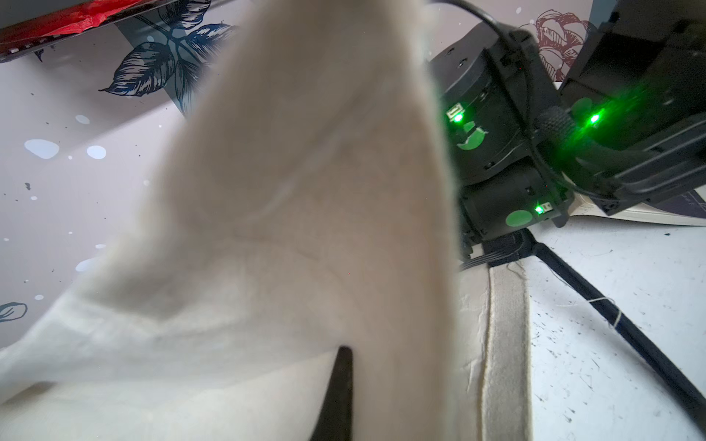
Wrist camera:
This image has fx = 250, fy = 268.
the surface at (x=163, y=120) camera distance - 48 centimeters
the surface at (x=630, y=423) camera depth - 17 centimeters
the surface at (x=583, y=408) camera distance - 18 centimeters
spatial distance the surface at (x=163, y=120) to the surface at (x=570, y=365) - 68 centimeters
